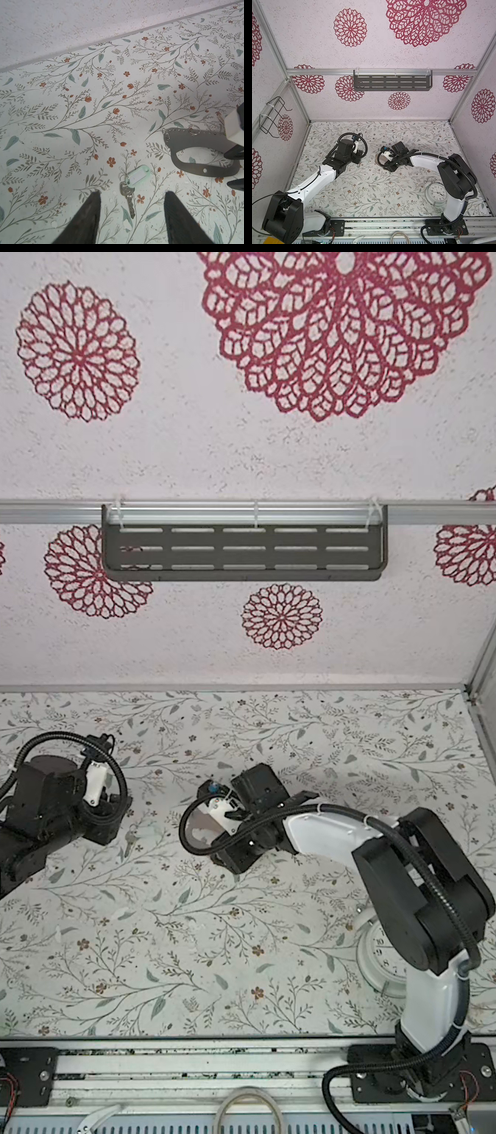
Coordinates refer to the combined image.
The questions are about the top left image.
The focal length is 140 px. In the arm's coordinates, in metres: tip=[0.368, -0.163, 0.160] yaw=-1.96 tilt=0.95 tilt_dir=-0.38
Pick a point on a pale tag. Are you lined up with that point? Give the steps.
Pale tag: at (134, 179)
Going straight down, the gripper lands at: (132, 198)
Offset right in the image ~ 0.004 m
Offset up in the image ~ 0.028 m
Image right, in the arm's axes = (cos(yaw), sin(yaw)) = (cos(-1.96), sin(-1.96)) = (-0.379, -0.925)
Image up, in the arm's axes = (-sin(yaw), cos(yaw)) = (0.925, -0.379)
Move = offset right * image right + offset up * image up = 0.004 * (-0.379, -0.925) + 0.028 * (0.925, -0.379) = (0.024, -0.014) m
Goal = tip + move = (0.368, -0.163) + (0.024, -0.014) = (0.392, -0.177) m
Distance to move = sqrt(0.024**2 + (-0.014)**2) = 0.028 m
Lined up (within 0.02 m)? 0.028 >= 0.02, so no
